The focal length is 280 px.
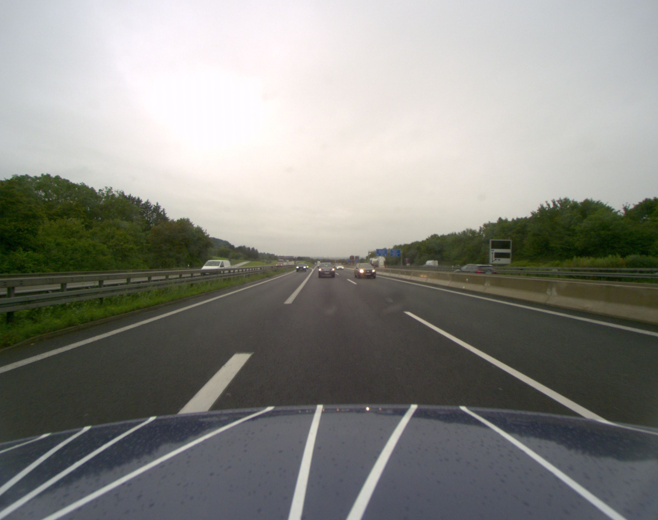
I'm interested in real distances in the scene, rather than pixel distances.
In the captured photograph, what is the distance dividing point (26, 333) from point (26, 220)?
1054 inches

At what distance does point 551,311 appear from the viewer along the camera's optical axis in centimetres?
884

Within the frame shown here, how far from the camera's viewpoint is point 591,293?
26.3ft

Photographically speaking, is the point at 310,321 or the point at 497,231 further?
the point at 497,231

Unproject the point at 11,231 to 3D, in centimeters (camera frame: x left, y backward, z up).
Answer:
(2559, -2167, 231)

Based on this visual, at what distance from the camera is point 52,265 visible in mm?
23709

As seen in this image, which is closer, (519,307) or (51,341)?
(51,341)

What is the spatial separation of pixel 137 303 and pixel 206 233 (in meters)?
54.1

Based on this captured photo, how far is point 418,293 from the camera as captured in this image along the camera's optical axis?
1414 centimetres

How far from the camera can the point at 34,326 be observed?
6.51 meters

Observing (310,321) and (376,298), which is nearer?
(310,321)

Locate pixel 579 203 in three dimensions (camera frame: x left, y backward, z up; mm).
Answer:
(-46998, -54232, 10576)

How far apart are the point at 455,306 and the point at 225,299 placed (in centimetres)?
999

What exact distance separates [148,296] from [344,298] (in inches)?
323

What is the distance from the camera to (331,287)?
1808 centimetres

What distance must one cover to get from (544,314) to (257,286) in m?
17.0

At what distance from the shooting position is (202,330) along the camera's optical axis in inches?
280

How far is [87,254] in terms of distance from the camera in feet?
91.8

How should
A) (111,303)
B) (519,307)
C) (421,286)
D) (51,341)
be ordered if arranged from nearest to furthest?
(51,341) → (111,303) → (519,307) → (421,286)

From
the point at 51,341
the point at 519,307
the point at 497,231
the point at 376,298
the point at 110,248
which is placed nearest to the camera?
the point at 51,341

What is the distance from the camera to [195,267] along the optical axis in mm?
50900

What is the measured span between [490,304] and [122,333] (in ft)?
38.9

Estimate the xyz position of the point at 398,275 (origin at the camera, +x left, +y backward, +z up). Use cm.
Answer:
(-665, -2728, -153)
